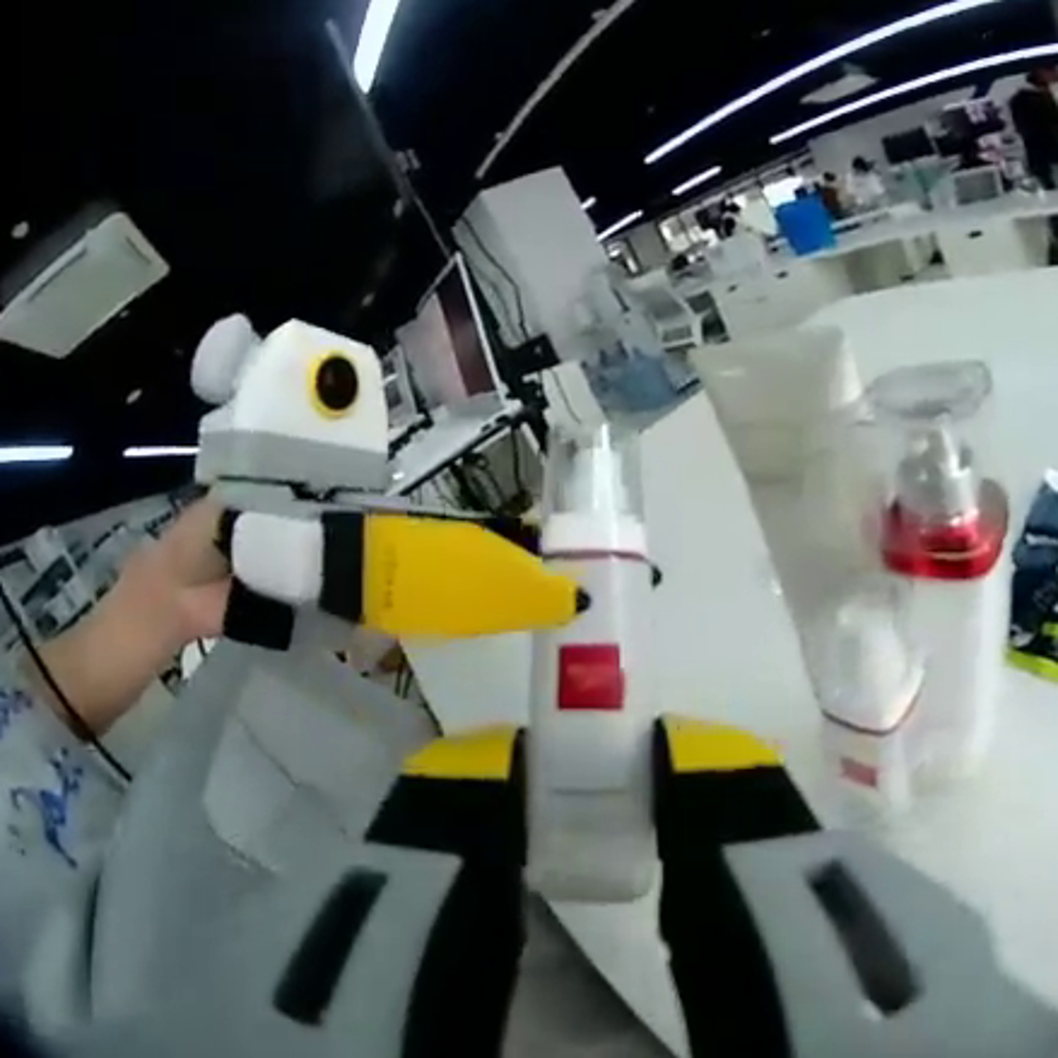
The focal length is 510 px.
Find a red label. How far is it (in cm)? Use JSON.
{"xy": [586, 695], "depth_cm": 10.5}
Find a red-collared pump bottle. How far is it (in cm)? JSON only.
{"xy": [938, 577], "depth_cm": 11.1}
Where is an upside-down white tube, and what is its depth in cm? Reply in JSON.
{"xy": [779, 435], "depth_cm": 14.5}
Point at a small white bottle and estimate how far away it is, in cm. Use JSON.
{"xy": [863, 721], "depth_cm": 12.1}
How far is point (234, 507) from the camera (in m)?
0.130
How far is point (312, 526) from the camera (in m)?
0.110
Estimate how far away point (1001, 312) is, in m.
0.532
